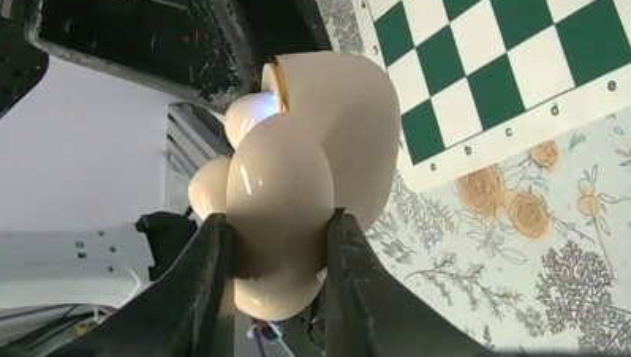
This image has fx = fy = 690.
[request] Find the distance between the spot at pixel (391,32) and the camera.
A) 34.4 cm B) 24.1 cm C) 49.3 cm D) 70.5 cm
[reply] C
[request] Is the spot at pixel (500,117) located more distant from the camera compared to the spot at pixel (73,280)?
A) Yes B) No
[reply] B
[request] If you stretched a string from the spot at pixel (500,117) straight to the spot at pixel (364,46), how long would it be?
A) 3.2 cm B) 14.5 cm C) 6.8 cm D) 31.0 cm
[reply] B
